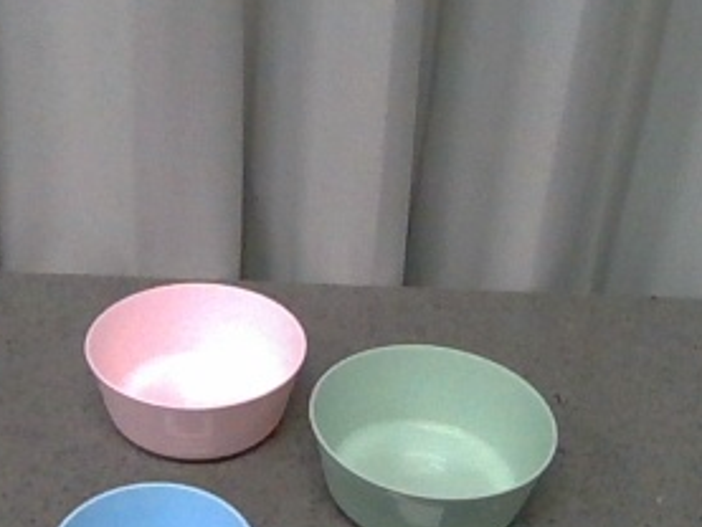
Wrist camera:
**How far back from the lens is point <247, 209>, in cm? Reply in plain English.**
The depth of point <247, 209> is 70.4 cm.

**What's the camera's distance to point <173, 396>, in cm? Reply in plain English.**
The camera sees point <173, 396> at a depth of 57.6 cm.

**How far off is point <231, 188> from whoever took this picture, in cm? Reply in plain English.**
The distance from the camera to point <231, 188> is 67.7 cm.

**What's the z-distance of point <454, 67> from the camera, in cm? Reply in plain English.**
Looking through the camera, point <454, 67> is about 67.7 cm away.

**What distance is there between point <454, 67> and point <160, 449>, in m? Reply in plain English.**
Measured in 3D, the distance from point <454, 67> to point <160, 449> is 0.320 m.

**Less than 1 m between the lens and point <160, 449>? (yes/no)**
yes

